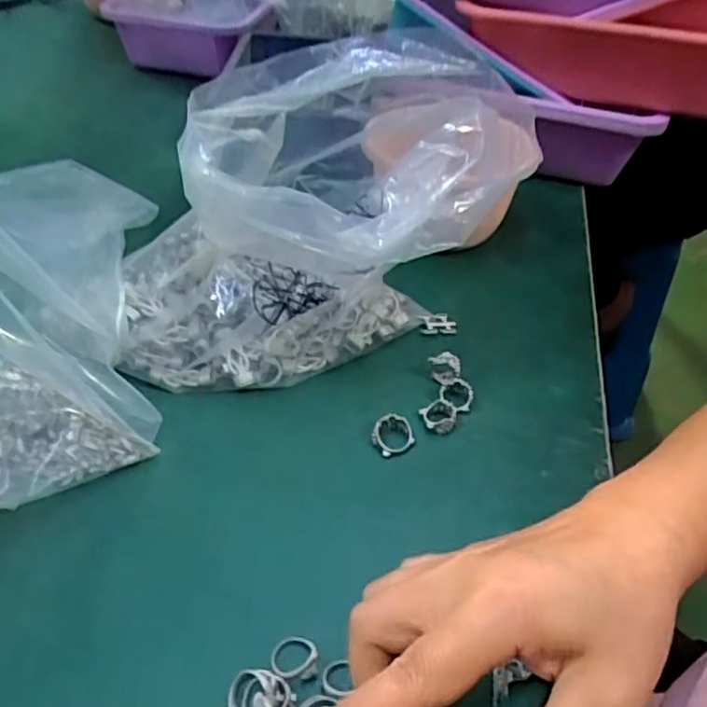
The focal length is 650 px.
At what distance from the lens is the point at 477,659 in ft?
0.701

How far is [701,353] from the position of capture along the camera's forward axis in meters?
1.499

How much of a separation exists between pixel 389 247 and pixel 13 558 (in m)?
0.266

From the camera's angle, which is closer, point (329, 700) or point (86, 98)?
point (329, 700)

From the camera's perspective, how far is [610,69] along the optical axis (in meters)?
0.561

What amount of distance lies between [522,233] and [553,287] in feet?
0.272

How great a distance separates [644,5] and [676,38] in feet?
0.129

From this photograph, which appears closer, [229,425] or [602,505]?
[602,505]

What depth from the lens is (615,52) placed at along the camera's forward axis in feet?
1.771

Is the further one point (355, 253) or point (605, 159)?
point (605, 159)

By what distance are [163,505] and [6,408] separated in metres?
0.114

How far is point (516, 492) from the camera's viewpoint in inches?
15.93

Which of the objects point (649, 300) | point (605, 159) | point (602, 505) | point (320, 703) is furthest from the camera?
point (649, 300)

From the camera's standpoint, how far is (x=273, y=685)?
29.5cm

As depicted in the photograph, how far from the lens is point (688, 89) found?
1.806ft

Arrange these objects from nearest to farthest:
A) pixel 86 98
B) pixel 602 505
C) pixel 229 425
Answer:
1. pixel 602 505
2. pixel 229 425
3. pixel 86 98

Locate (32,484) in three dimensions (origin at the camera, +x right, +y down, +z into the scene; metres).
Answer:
(-0.185, 0.076, 0.376)

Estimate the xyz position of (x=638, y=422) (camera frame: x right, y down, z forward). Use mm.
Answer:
(598, 144, 1365)

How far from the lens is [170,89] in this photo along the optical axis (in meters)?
0.871

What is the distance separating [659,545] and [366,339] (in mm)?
280

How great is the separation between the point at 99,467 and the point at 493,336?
11.66 inches

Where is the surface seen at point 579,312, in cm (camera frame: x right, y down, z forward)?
(18.1, -3.3, 52.2)

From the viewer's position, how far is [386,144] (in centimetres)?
49.9
